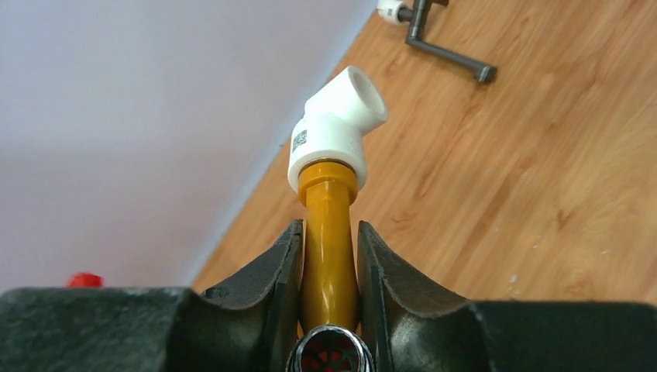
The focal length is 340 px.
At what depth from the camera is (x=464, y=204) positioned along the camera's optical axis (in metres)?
0.394

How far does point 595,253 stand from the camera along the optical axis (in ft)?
0.972

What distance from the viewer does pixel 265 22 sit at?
0.613 meters

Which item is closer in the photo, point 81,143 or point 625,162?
point 625,162

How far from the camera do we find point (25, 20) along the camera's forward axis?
44.0cm

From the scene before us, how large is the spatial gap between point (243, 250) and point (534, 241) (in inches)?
18.55

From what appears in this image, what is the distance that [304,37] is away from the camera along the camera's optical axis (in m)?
0.665

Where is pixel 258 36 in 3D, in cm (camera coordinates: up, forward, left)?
(28.2, 61.4, 14.0)

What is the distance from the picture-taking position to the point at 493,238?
14.07 inches

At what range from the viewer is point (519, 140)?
385 mm

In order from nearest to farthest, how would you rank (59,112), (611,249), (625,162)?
(611,249) < (625,162) < (59,112)

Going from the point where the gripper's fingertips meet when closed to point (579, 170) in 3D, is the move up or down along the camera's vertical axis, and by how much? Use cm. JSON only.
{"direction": "up", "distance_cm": 3.7}

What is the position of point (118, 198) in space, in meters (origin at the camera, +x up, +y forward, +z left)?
(-0.015, 0.575, 0.375)

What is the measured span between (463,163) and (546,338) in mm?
413

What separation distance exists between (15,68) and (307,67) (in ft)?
1.497

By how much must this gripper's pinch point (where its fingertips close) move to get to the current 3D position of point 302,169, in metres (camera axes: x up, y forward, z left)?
(0.027, 0.008, 0.014)

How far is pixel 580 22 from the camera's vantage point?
0.401 m

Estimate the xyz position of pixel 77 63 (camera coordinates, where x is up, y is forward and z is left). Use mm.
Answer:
(184, 483, 376)

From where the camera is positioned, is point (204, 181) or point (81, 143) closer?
point (81, 143)

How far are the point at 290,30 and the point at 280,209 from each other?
1.135 feet

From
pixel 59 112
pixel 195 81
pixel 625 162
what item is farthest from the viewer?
pixel 195 81

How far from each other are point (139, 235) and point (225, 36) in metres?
0.396

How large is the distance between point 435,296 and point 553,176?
0.343 m

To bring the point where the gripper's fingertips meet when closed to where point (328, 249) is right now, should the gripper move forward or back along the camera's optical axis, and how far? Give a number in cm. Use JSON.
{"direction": "back", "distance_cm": 2.4}

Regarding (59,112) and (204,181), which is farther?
(204,181)

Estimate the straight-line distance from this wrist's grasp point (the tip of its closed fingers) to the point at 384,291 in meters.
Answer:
0.068

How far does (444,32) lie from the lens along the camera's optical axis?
1.777 ft
